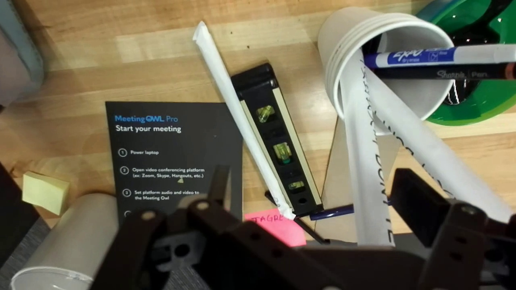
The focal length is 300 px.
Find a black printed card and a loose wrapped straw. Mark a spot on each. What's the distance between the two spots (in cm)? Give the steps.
Black printed card: pixel (189, 145), depth ≈ 33.0 cm
Loose wrapped straw: pixel (244, 123), depth ≈ 30.7 cm
Offset in the image plane ≈ 6.7 cm
Depth offset = 33.0 − 30.7 = 2.3 cm
Total distance = √(offset in the image plane² + depth offset²) = √(6.7² + 2.3²) = 7.1 cm
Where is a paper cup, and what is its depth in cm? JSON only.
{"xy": [340, 38], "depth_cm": 20.2}
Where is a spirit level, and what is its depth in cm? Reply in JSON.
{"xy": [278, 143], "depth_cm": 32.6}
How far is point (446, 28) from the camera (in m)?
0.261
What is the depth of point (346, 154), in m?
0.354
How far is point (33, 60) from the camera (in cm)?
26.7
